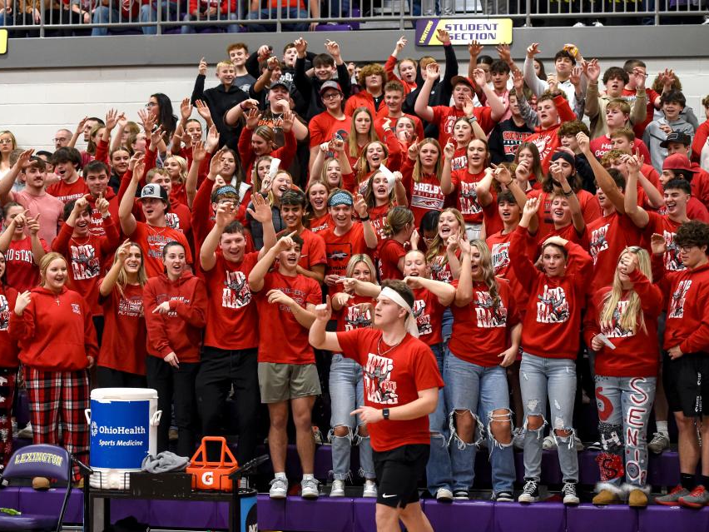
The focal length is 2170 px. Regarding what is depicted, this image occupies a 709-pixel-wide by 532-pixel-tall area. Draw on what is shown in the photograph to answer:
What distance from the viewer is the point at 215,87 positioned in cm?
2559

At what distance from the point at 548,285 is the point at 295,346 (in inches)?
77.6

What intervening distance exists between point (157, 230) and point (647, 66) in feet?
31.2

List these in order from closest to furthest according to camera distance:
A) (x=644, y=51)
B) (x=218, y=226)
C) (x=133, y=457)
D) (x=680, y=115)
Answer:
(x=133, y=457)
(x=218, y=226)
(x=680, y=115)
(x=644, y=51)

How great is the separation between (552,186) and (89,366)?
398cm

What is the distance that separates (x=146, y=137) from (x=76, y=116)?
19.6ft

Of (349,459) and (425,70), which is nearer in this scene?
(349,459)

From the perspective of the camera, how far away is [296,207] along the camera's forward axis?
57.0 ft

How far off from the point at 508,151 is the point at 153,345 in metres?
5.78

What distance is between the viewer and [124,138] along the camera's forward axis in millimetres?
22698

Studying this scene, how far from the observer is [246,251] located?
17.9 meters

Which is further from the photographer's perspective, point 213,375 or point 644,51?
point 644,51

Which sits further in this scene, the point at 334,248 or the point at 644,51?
the point at 644,51

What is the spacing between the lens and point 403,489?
13.3m

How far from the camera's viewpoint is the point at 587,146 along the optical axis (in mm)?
16992

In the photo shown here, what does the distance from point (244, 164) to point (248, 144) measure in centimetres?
23

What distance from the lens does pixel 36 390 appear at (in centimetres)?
1687

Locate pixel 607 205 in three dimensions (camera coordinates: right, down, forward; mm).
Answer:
(1984, -476, 17007)

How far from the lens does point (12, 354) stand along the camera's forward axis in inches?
686

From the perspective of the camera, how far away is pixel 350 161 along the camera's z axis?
2020 centimetres

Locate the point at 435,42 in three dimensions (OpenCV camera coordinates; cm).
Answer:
(99, -273, 2656)

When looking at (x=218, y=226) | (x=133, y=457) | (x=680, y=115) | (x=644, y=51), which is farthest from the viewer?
(x=644, y=51)

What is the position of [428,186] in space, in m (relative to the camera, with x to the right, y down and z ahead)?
(0.65, -0.70, 19.26)
